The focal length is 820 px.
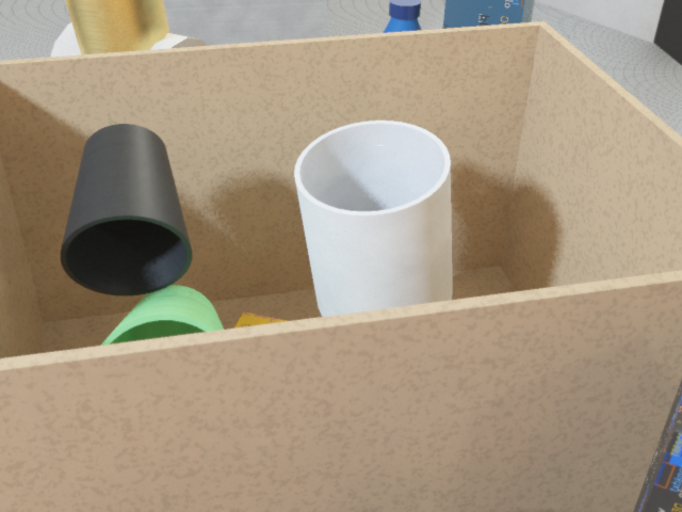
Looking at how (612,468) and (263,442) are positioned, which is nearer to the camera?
(263,442)

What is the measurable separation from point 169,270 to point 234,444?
0.558 feet

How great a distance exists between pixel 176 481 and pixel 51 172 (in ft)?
0.991

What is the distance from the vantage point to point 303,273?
0.678m

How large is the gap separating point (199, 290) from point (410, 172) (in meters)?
0.224

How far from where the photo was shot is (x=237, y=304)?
67.1cm

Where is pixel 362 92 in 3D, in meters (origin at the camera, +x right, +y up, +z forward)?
(0.016, 0.119, 0.593)

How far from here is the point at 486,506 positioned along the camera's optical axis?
16.38 inches

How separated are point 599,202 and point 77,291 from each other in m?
0.395

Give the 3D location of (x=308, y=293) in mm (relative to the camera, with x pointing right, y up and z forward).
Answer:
(-27, -32, 684)

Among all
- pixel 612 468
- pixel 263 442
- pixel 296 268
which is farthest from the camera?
pixel 296 268

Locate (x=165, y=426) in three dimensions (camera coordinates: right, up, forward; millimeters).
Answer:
(-72, -70, 333)

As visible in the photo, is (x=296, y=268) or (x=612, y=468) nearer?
(x=612, y=468)

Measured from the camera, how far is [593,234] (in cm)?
55.3

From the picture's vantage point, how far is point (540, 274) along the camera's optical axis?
64.1cm

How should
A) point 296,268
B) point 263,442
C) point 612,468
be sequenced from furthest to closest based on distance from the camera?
point 296,268 > point 612,468 > point 263,442

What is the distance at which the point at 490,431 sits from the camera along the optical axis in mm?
382

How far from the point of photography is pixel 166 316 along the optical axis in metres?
0.410

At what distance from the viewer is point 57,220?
23.53 inches

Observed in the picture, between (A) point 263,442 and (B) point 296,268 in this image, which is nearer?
(A) point 263,442

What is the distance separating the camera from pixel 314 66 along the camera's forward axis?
1.880 feet

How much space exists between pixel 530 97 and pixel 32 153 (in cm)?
36.6

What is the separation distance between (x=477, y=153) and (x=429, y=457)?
0.323m
